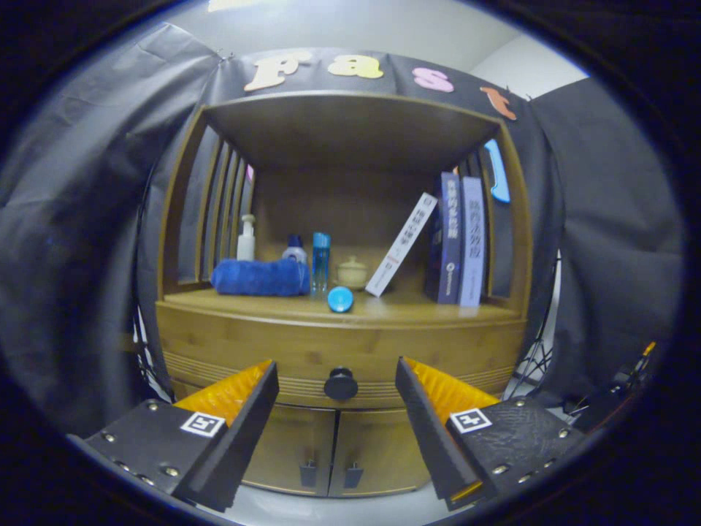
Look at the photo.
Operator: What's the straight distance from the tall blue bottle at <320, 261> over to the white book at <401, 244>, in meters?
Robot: 0.198 meters
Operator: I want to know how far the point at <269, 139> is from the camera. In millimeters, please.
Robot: 446 millimeters
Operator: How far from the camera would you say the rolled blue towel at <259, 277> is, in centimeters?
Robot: 37.5 centimeters
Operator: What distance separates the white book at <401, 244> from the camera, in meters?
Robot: 0.470 meters
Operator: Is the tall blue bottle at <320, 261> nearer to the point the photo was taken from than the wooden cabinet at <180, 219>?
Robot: nope
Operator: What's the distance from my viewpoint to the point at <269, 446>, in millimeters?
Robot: 261 millimeters
